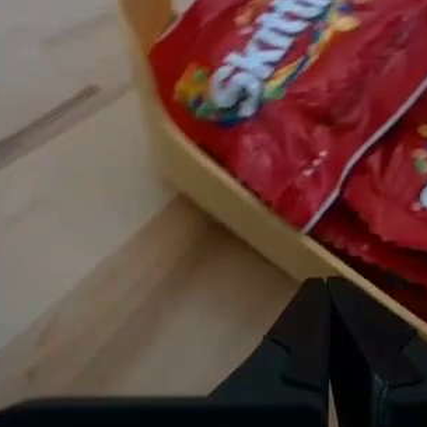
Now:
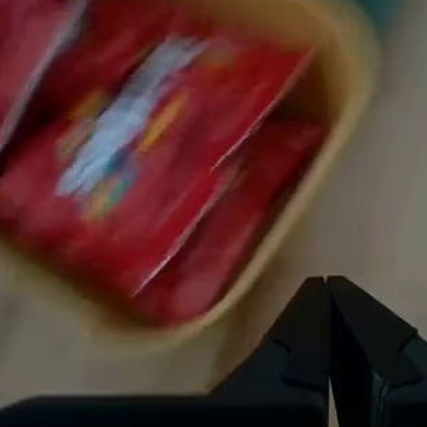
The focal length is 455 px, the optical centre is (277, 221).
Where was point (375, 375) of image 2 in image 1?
on the gripper
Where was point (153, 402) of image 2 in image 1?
on the gripper
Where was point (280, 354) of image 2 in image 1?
on the gripper
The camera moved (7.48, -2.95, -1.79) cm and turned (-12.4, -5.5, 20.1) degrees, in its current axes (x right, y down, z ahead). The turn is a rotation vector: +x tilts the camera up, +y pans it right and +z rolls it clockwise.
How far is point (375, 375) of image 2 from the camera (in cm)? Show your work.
Same point in image 1: it moves with the camera, so can't triangulate
Depth ≈ 6.3 cm
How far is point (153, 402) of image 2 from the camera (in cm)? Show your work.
Same point in image 1: it moves with the camera, so can't triangulate
Depth ≈ 3.6 cm
